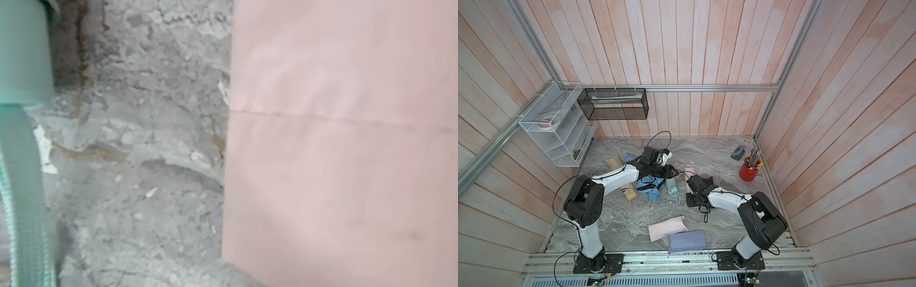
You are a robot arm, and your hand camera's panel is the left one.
[request] Which has the lower depth value, pixel (306, 152) or pixel (216, 115)?
[1] pixel (216, 115)
[2] pixel (306, 152)
[reply] [2] pixel (306, 152)
[request] 1.9 inches: is pixel (170, 37) farther than that from the camera?
[1] No
[2] Yes
[reply] [2] Yes
[request] I need to know which is nearer the camera, pixel (204, 209) or pixel (377, 82).
[1] pixel (377, 82)
[2] pixel (204, 209)
[reply] [1] pixel (377, 82)
[request] How much is the distance from pixel (163, 110) to pixel (84, 249)?
[1] 1.0 inches
[2] 1.8 inches
[reply] [2] 1.8 inches
